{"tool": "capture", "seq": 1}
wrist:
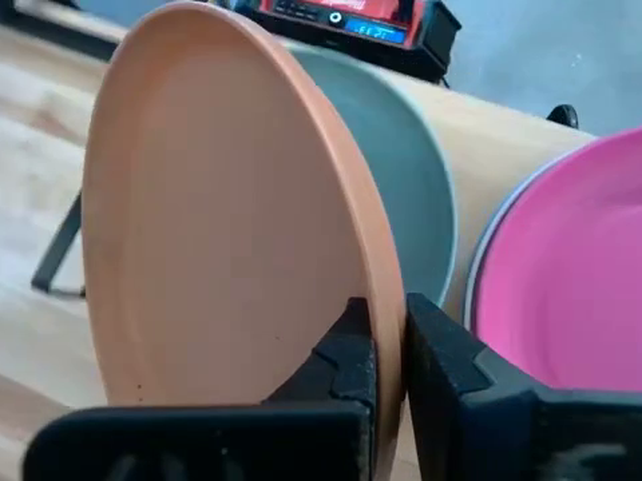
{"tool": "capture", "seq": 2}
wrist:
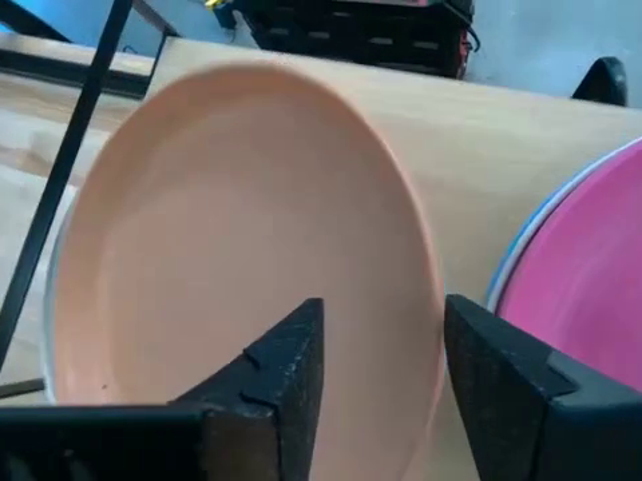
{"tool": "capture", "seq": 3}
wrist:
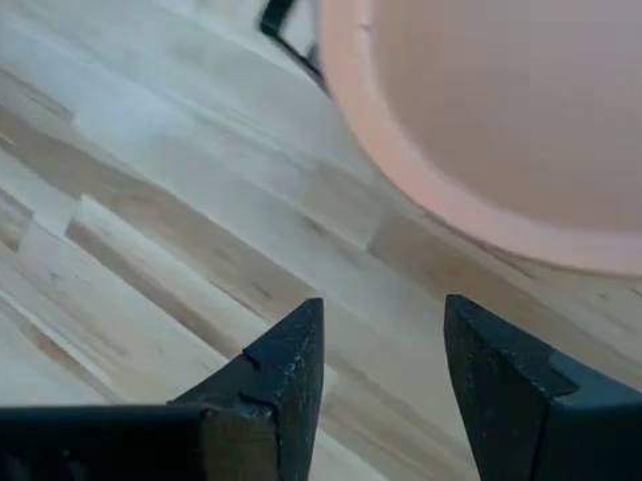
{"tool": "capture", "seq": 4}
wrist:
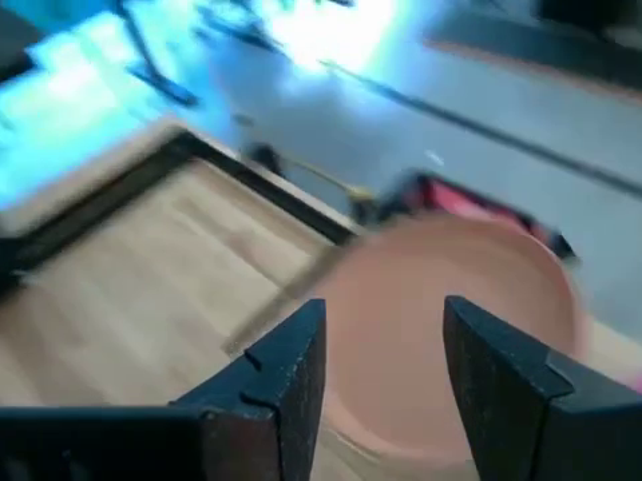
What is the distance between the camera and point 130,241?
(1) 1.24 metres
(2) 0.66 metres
(2)

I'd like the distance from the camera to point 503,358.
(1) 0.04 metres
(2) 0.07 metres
(2)

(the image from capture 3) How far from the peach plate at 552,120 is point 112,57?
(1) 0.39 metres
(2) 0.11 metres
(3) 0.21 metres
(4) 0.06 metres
(1)

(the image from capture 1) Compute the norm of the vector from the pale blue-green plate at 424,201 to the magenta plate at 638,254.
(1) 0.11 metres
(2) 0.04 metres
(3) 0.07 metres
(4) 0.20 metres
(1)

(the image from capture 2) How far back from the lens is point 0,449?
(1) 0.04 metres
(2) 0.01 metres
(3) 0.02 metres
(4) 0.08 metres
(1)

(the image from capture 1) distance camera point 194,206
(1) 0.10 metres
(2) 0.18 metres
(2)

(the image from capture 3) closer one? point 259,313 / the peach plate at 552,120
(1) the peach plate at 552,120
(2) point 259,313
(1)

